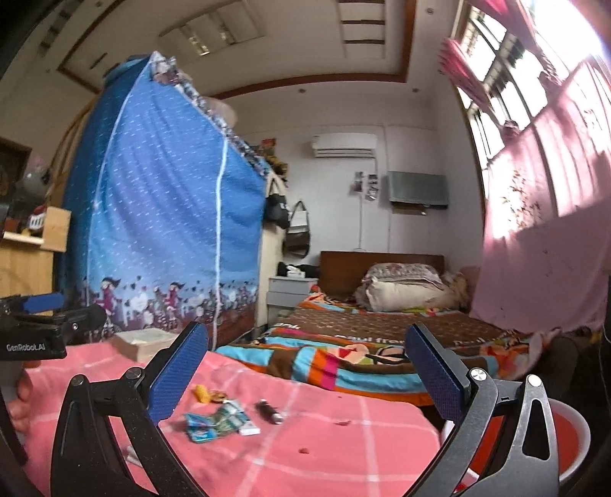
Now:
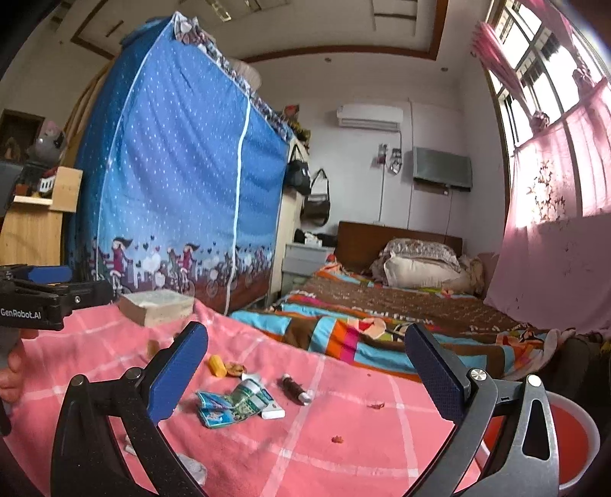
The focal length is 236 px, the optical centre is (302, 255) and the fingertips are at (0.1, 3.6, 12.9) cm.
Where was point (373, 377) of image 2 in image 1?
[344, 399]
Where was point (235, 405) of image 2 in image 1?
[216, 423]
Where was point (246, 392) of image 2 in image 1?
[225, 413]
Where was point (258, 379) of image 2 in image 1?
[237, 403]
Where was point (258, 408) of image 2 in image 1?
[237, 426]
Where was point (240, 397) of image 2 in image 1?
[220, 417]
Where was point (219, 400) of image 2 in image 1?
[203, 420]
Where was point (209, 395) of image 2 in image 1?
[195, 416]
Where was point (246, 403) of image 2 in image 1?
[226, 422]
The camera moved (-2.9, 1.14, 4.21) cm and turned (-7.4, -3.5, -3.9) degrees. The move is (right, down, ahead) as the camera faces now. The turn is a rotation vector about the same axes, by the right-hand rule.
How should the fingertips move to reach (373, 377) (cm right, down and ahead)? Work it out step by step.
In image 1: (344, 399)
Lens distortion: too large to triangulate
Depth ≈ 27.6 cm
Right of the camera ≈ 9.5 cm
Down from the camera ≈ 16.4 cm
Offset = (right, down, depth) − fingertips = (9.5, 16.4, 27.6) − (0.1, 3.6, 12.9) = (9.4, 12.8, 14.7) cm
Would closing now pinch that exact spot? no
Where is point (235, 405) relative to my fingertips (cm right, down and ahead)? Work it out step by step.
In image 1: (216, 423)
Lens distortion: too large to triangulate
Depth ≈ 17.0 cm
Right of the camera ≈ -6.0 cm
Down from the camera ≈ 13.1 cm
Offset = (right, down, depth) − fingertips = (-6.0, 13.1, 17.0) − (0.1, 3.6, 12.9) = (-6.1, 9.5, 4.1) cm
Would closing now pinch that exact spot? no
